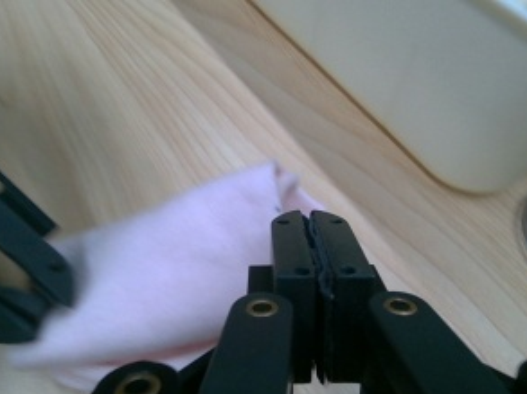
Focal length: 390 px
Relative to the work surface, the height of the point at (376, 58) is 3.1 cm.
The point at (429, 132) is 2.0 cm above the work surface.
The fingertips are 3.6 cm off the work surface.
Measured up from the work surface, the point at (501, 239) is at 0.0 cm.
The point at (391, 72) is 3.1 cm above the work surface.
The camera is 13.3 cm above the work surface.
